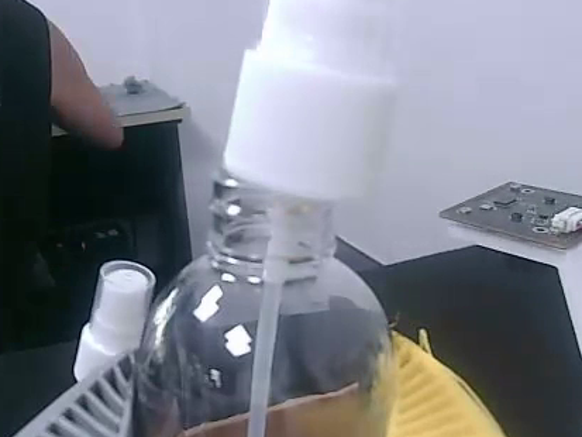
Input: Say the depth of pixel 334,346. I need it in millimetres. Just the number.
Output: 99
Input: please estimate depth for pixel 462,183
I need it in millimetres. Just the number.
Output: 1180
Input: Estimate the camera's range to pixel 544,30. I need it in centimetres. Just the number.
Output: 97.0
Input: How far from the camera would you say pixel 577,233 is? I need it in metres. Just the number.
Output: 0.199
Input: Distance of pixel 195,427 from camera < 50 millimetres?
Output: No.
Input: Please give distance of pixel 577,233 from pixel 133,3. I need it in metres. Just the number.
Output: 1.790
